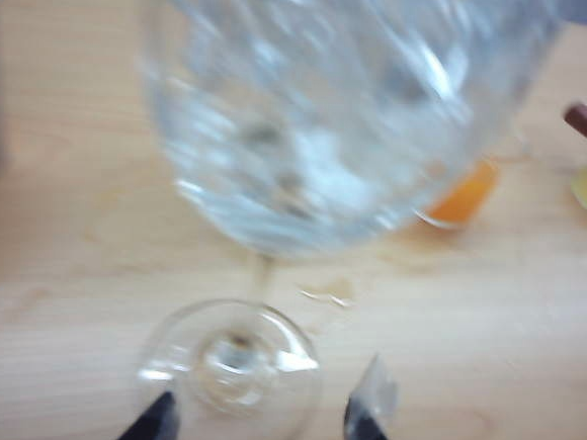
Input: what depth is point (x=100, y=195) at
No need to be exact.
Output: Estimated at 26 cm.
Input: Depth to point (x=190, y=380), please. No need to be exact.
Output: 19 cm or so.
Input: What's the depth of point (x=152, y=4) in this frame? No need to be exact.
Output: Its depth is about 45 cm.
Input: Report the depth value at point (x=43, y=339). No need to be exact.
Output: Estimated at 19 cm.
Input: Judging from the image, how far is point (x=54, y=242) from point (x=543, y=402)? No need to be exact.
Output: My estimate is 25 cm.
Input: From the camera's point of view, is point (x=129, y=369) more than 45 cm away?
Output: no
